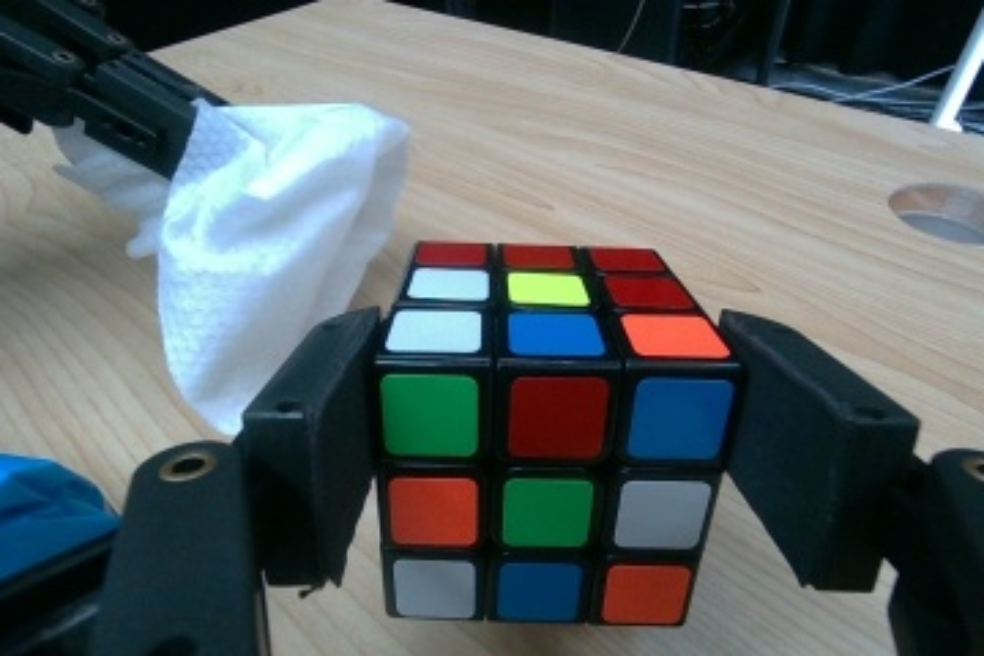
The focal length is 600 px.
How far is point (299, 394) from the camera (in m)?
0.07
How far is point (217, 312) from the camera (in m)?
0.16
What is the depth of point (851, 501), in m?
0.07
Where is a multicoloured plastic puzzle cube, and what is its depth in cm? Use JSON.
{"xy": [558, 367], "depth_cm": 7.7}
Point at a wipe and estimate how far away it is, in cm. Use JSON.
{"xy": [266, 225], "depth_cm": 16.2}
